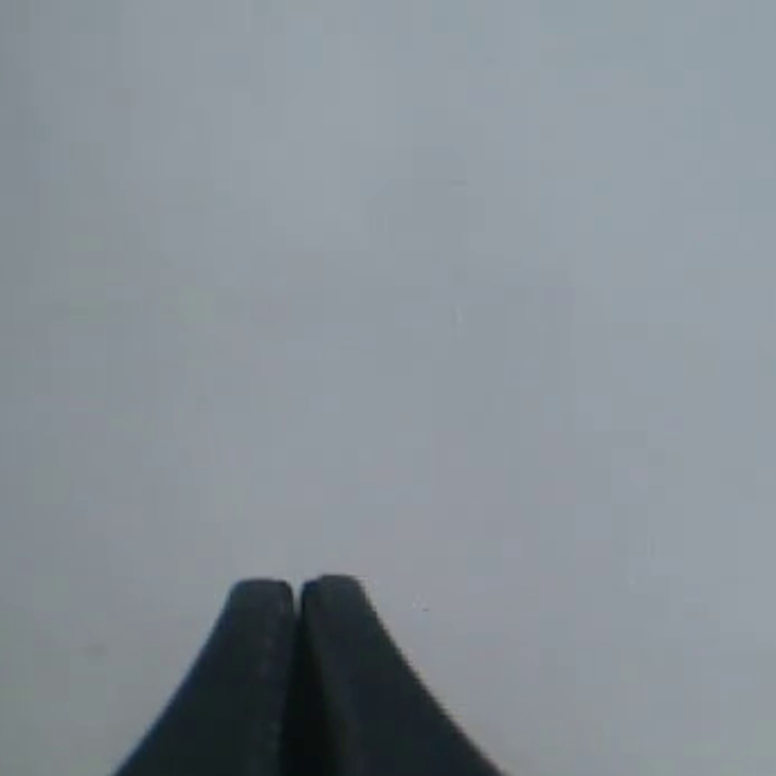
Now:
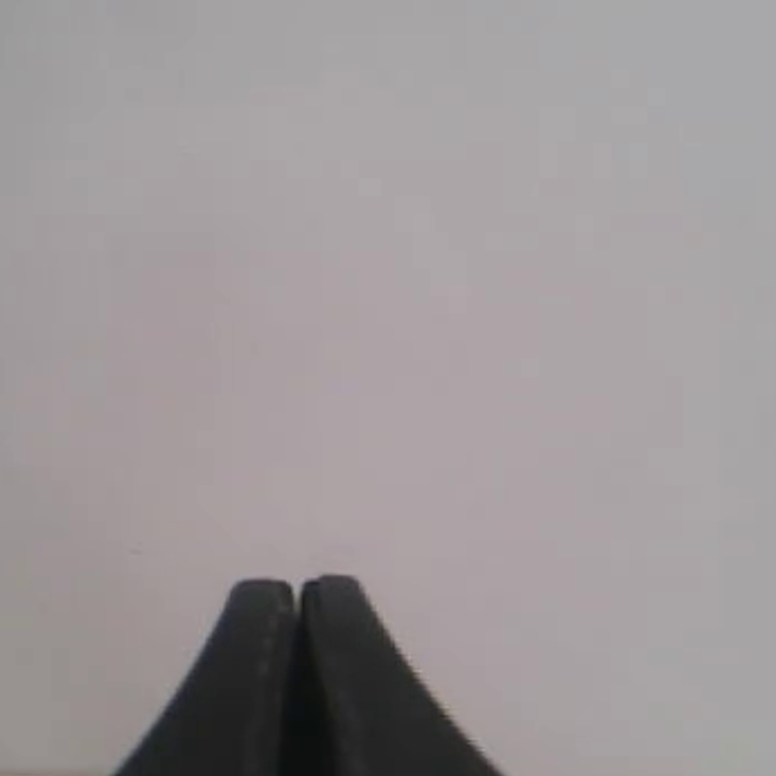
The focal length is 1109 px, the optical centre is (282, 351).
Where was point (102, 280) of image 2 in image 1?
[366, 331]
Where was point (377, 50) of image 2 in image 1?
[672, 61]
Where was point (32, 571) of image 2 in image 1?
hidden
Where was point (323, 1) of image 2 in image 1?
[605, 11]
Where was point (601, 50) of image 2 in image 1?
out of view
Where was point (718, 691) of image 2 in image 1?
out of view
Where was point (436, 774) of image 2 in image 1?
on the gripper
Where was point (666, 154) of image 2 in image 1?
out of view
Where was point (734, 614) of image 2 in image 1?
out of view
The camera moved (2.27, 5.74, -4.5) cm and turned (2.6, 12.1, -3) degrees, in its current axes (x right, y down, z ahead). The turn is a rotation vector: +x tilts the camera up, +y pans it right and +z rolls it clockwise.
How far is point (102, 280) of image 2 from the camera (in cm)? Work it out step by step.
Match in image 1: (366, 331)
Lens distortion: small
Corrected for the turn = (366, 331) rotated by (-2.6, -12.1, 3) degrees = (130, 380)
Shift in y = 380 - 280 = 100 px
Pixels from centre = 380 - 351 = 29 px
Depth = (focal length · move down - pixels from centre · move ahead) / shift = (1109 · 5.74 - 29 · (-4.5)) / 100 = (6365.66 - (-130.5)) / 100 = 6496.16 / 100 = 65.0 cm
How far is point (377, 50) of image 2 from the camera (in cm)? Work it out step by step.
Match in image 1: (672, 61)
Lens distortion: small
Corrected for the turn = (672, 61) rotated by (-2.6, -12.1, 3) degrees = (433, 141)
Shift in y = 141 - 50 = 91 px
Pixels from centre = 141 - 351 = -210 px
Depth = (focal length · move down - pixels from centre · move ahead) / shift = (1109 · 5.74 - (-210) · (-4.5)) / 91 = (6365.66 - 945) / 91 = 5420.66 / 91 = 59.6 cm
